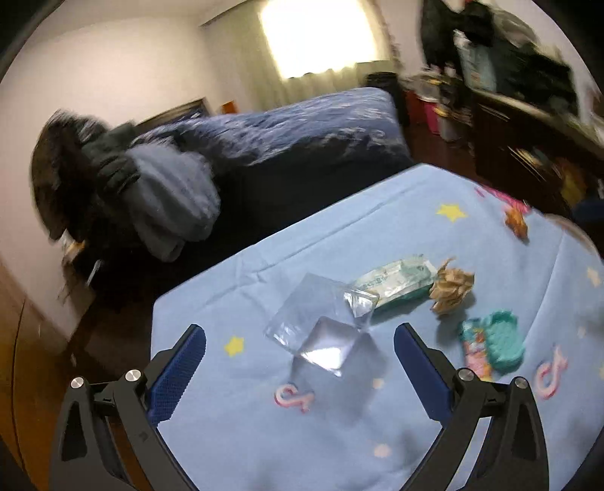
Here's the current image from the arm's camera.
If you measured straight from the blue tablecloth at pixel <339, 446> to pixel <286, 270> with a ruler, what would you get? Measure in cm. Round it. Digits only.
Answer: 21
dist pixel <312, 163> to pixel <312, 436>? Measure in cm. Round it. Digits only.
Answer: 65
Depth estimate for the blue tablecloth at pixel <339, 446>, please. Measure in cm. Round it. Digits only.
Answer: 12
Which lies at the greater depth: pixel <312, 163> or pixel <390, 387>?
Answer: pixel <312, 163>
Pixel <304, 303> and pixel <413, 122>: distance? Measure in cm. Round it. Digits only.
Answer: 299
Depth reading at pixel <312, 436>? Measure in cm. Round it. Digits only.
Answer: 14
